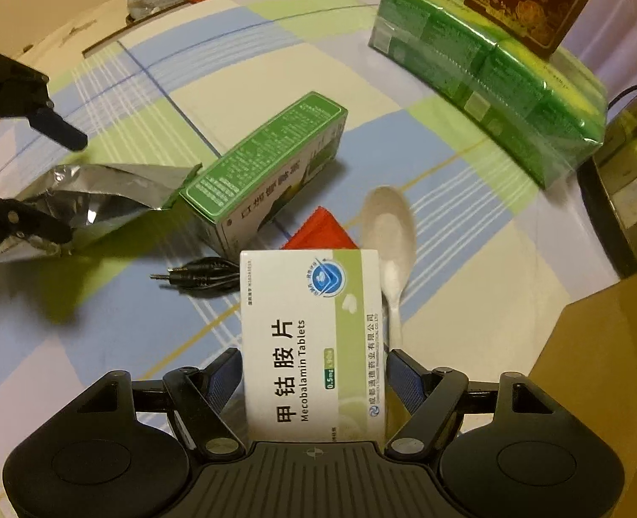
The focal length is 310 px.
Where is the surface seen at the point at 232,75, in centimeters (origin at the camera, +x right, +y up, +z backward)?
(-8.5, 18.5, -27.2)

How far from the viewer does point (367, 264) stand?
151mm

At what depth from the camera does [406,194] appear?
23.8cm

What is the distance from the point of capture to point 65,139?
16.6 centimetres

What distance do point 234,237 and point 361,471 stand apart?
15.4cm

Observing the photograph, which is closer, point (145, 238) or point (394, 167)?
point (145, 238)

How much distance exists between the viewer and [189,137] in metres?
0.237

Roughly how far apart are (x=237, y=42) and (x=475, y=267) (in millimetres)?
342

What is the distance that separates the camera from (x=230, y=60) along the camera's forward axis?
282 mm

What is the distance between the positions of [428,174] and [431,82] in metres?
0.134

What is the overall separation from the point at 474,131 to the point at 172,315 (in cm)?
32.0

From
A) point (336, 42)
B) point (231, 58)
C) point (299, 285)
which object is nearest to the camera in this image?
point (299, 285)

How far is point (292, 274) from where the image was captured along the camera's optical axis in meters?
0.152

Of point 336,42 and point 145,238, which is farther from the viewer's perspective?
point 336,42

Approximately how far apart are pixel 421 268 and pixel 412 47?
9.62 inches

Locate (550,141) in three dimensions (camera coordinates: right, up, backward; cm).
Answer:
(21.7, 11.5, -22.6)

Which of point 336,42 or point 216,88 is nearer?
point 216,88

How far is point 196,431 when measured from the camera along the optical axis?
6.0cm

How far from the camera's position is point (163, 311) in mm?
182

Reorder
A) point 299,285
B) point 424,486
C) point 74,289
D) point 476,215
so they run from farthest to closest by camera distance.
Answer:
point 476,215 → point 74,289 → point 299,285 → point 424,486

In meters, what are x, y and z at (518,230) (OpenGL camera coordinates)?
(0.178, 0.029, -0.243)

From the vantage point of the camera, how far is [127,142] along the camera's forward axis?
0.229 metres

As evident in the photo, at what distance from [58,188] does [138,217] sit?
0.071 m
